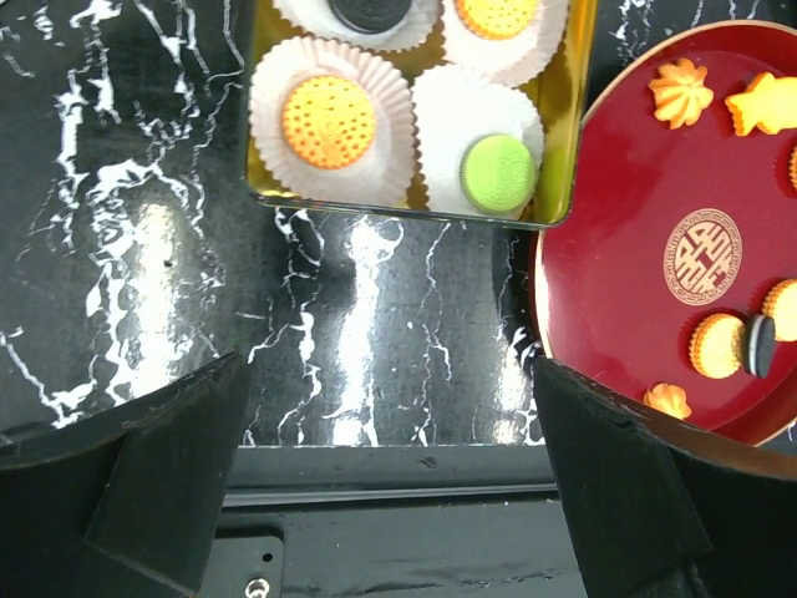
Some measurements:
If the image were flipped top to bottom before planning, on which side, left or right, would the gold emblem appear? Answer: right
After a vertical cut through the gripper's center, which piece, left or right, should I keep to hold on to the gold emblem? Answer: right
